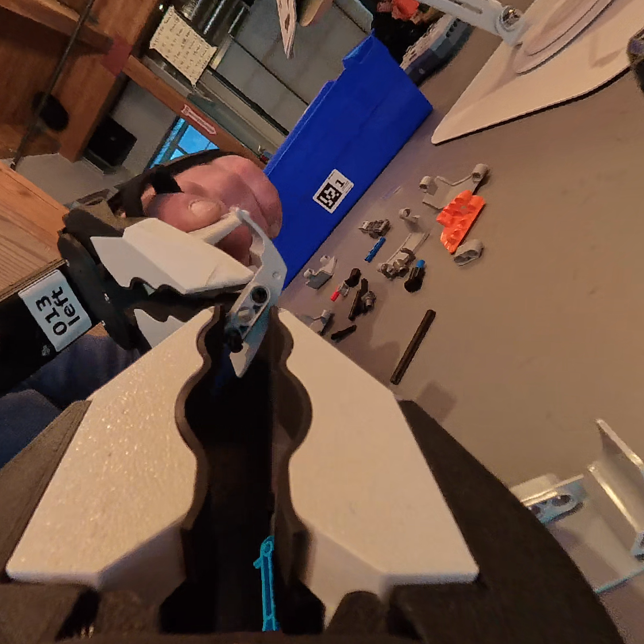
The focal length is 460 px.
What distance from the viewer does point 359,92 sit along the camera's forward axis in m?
0.521

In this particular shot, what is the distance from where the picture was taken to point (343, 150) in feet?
1.783

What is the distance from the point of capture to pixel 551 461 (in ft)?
0.520

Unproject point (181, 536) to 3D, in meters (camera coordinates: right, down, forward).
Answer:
(-0.021, 0.032, 0.064)

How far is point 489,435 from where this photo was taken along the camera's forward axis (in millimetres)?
185

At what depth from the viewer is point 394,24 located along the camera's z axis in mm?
4764

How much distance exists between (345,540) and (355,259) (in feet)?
1.276

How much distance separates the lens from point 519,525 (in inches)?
2.91

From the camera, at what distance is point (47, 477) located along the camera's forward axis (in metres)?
0.068

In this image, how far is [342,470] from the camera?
0.079m

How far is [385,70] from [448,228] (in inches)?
11.12

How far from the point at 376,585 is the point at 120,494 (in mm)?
40

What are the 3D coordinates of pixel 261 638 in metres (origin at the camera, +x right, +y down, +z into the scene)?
(-0.007, 0.036, 0.049)

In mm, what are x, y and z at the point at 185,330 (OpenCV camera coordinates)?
(-35, 2, 113)

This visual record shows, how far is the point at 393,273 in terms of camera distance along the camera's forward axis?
343 millimetres

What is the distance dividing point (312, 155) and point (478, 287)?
0.342 m
